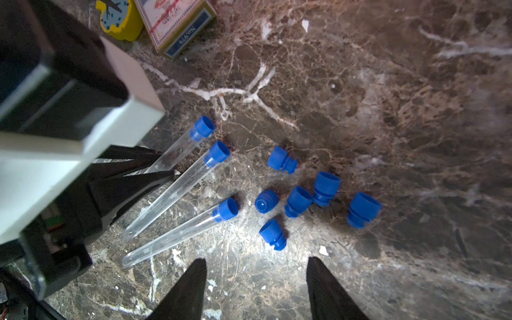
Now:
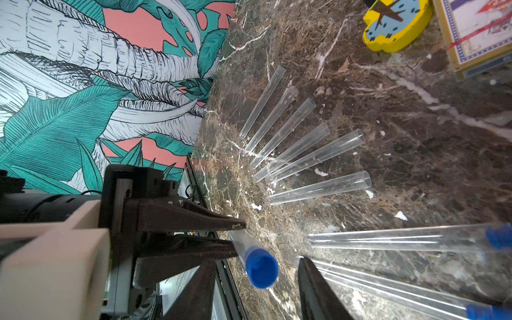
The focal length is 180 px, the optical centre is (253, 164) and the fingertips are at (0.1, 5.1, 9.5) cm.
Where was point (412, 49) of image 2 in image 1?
[143, 37]
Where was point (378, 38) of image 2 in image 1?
[111, 27]
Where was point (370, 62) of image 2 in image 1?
[121, 51]
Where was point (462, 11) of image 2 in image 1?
[147, 6]
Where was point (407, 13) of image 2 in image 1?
[122, 5]
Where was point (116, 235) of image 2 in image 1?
out of view
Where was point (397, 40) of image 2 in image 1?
[124, 29]
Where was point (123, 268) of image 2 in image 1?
out of view
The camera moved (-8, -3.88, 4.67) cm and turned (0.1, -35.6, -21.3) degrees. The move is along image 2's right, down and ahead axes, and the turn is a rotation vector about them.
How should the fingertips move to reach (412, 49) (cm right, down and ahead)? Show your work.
In image 1: (143, 37)
Lens distortion: small
With the camera's turn undone = (143, 37) rotated by (-0.1, 35.6, 21.3) degrees = (311, 39)
Disparity in x = 311 - 412 = -101 px
Pixels from centre = 311 - 253 = 58 px
Depth = (focal length · move right - pixels from centre · move ahead) / disparity = (180 · (-8) - 58 · 4.67) / (-101) = (-1440 - 270.86) / (-101) = -1710.86 / (-101) = 16.9 cm
Right of the camera ≈ 15.0 cm
Down from the camera ≈ -10.1 cm
Offset = (right, down, depth) - fingertips = (15.0, -10.1, 16.9) - (0.1, 5.1, 9.5) = (14.9, -15.2, 7.4) cm
Between the fingers? no
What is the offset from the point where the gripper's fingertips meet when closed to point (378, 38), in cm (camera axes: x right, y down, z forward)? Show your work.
In image 1: (111, 27)
Lens distortion: small
With the camera's turn undone = (111, 27) rotated by (-0.1, 35.6, 21.3) degrees = (289, 32)
Disparity in x = 289 - 378 = -89 px
Pixels from centre = 289 - 253 = 36 px
Depth = (focal length · move right - pixels from centre · move ahead) / disparity = (180 · (-8) - 36 · 4.67) / (-89) = (-1440 - 168.12) / (-89) = -1608.12 / (-89) = 18.1 cm
Right of the camera ≈ 12.6 cm
Down from the camera ≈ -11.9 cm
Offset = (right, down, depth) - fingertips = (12.6, -11.9, 18.1) - (0.1, 5.1, 9.5) = (12.5, -17.0, 8.6) cm
Between the fingers? no
